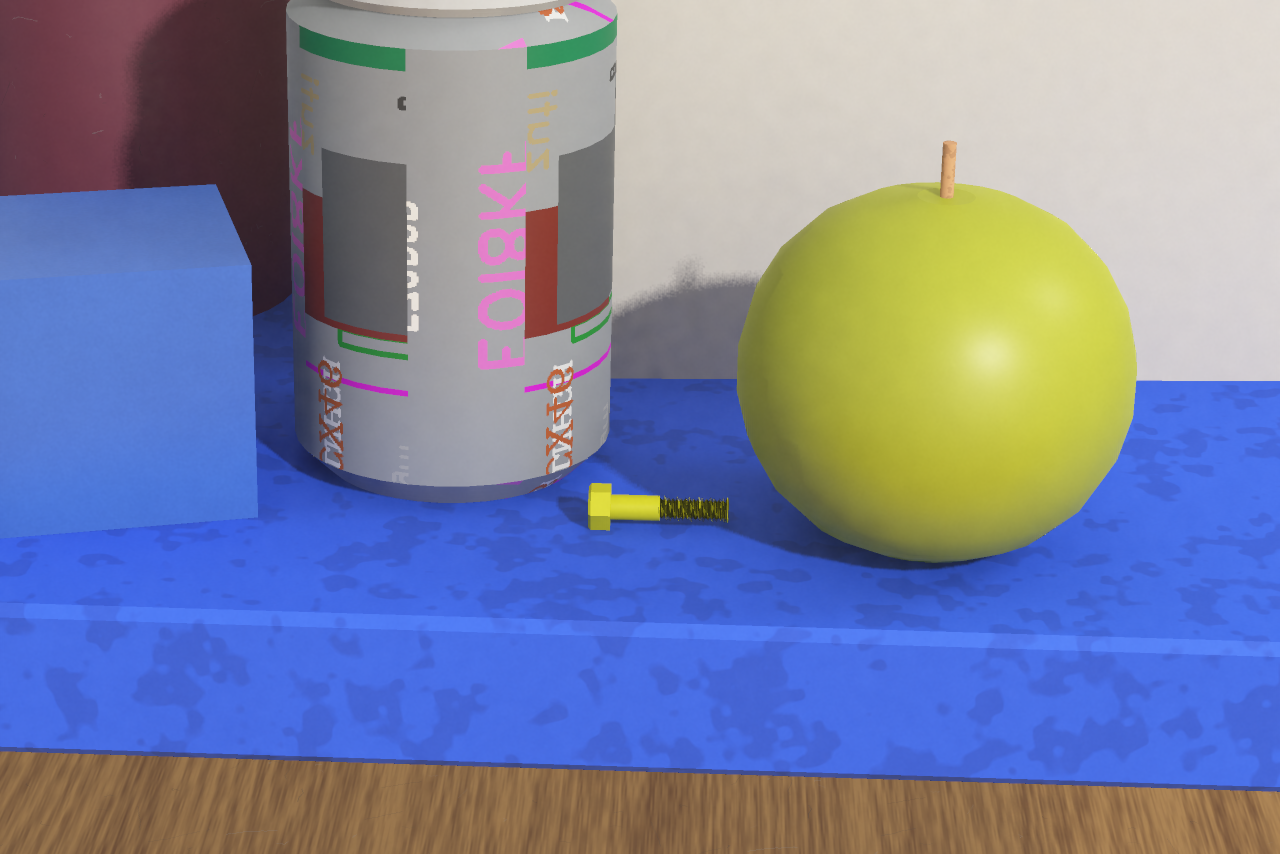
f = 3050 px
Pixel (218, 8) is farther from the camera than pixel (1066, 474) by 11.2 centimetres.
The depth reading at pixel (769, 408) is 55.0 centimetres.
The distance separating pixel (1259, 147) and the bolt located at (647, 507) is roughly 16.3 centimetres.
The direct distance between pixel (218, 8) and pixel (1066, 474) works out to 22.4 centimetres.
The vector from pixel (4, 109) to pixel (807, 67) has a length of 17.5 centimetres.
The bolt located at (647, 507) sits 57.9 centimetres from the camera.
